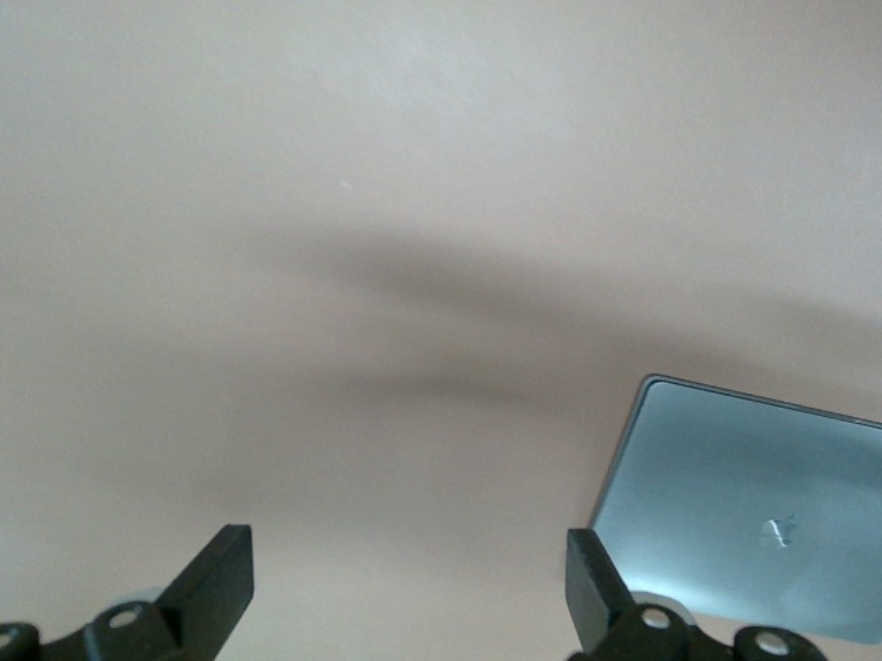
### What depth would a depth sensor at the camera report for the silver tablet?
Maybe 44.4 centimeters.

